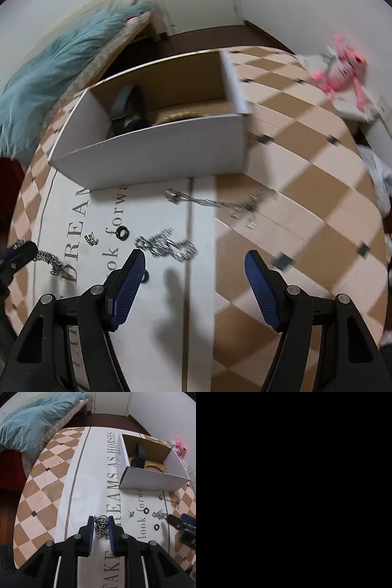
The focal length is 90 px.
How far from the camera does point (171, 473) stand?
214mm

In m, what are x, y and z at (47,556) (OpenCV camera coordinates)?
(-0.036, 0.046, 0.044)

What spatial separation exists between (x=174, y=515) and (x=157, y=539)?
0.087 m

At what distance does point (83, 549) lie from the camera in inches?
2.36

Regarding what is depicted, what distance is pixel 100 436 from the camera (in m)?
0.305

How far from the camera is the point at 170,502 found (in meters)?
0.188

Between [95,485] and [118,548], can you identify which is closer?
[118,548]

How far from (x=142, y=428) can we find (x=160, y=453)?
5.342ft

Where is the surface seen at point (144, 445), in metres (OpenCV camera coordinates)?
(0.127, -0.127, 0.213)

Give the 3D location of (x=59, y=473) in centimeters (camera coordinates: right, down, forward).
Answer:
(-9.5, -4.3, 21.5)

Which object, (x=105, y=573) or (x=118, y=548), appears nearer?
(x=118, y=548)

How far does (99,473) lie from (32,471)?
0.644 feet

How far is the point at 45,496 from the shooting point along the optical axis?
184 mm

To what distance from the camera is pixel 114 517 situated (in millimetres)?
170

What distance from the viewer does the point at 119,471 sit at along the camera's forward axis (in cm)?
19.3

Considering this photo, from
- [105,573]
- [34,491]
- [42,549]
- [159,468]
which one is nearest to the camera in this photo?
[42,549]

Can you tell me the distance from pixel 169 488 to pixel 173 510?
60mm

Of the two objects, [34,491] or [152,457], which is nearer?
[34,491]

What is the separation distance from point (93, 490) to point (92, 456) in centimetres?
10.9

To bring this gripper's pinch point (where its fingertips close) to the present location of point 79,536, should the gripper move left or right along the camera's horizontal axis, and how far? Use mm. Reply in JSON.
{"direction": "left", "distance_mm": 19}

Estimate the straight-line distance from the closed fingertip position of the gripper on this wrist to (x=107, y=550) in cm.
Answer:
6.9

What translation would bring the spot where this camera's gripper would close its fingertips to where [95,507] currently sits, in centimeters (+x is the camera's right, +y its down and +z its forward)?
(-0.8, -0.8, 5.0)

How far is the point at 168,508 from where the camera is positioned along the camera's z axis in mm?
180

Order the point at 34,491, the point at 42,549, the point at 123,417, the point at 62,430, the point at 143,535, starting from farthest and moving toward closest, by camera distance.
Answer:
the point at 123,417 > the point at 62,430 > the point at 34,491 > the point at 143,535 > the point at 42,549

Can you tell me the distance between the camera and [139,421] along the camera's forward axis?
4.428 ft

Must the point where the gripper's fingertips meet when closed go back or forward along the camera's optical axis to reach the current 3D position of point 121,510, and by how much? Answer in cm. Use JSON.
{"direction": "forward", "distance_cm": 4.8}

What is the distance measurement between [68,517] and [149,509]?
0.566ft
